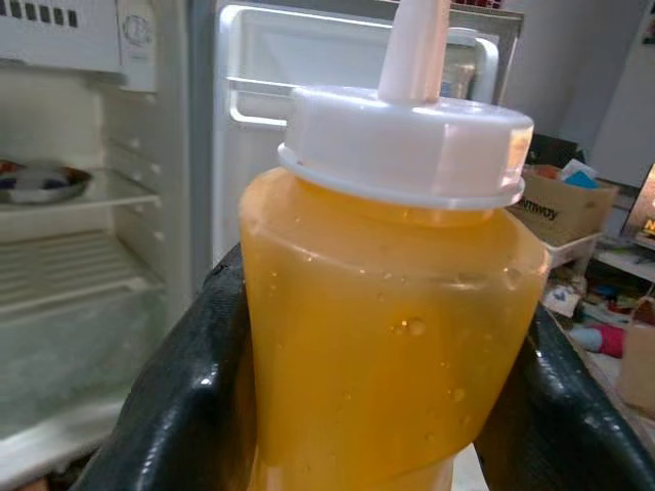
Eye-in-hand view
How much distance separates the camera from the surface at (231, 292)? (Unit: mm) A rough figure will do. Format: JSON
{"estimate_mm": 66}
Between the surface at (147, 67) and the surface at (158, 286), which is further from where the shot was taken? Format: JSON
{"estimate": "surface at (158, 286)"}
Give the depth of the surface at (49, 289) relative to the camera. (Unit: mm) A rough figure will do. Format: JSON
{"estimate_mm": 680}
